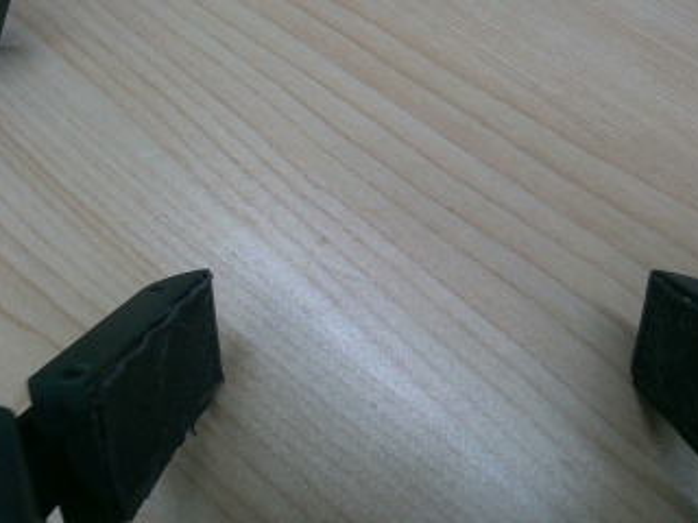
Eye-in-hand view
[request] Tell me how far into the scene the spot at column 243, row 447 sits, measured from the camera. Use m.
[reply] 0.094 metres
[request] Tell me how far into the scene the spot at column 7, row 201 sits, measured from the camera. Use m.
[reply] 0.126 metres
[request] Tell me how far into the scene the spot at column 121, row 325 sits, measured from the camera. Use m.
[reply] 0.068 metres
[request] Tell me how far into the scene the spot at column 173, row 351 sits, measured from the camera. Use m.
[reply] 0.072 metres
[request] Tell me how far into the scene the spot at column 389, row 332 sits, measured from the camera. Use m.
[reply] 0.102 metres
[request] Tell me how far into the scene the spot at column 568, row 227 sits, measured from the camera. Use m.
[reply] 0.111 metres
